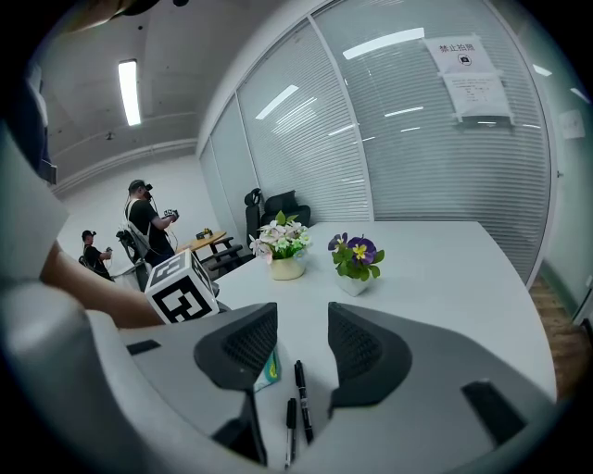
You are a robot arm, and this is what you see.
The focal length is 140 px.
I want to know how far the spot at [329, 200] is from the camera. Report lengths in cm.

I'd say 95.9 cm.

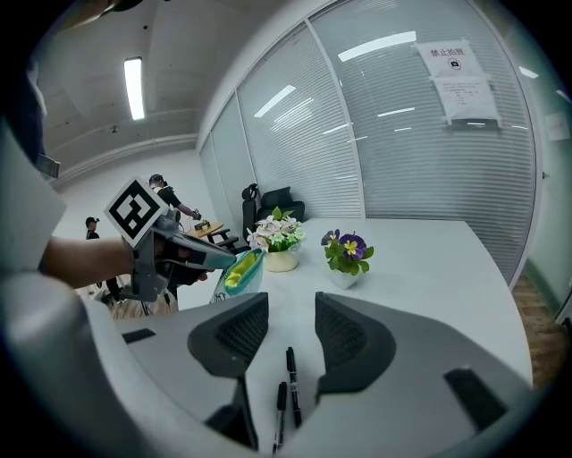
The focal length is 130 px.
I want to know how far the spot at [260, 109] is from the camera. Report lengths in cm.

I'd say 105.0 cm.

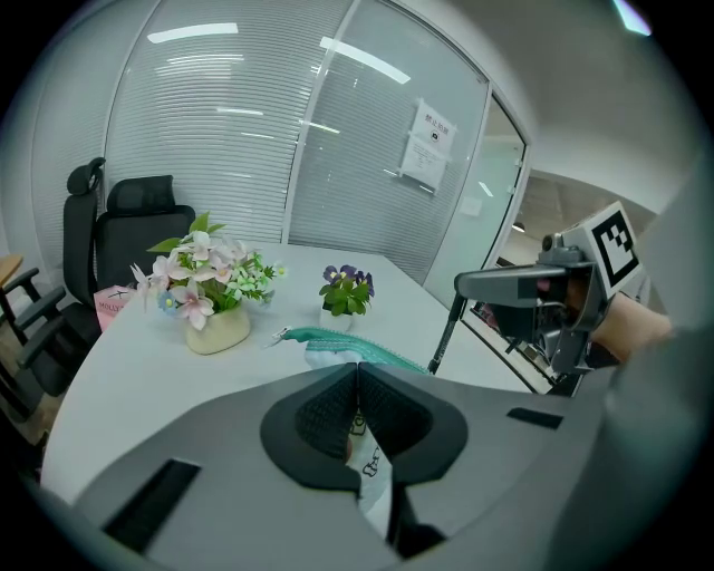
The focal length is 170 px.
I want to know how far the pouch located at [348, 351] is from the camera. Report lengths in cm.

I'd say 12.9 cm.

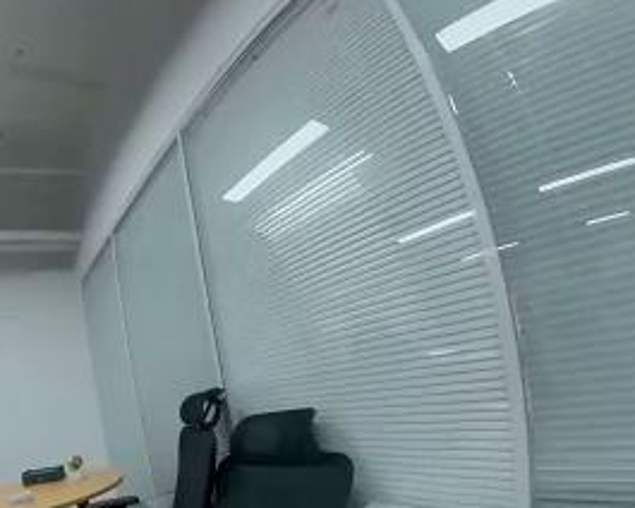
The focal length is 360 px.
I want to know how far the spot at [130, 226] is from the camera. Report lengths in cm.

I'd say 218.9 cm.

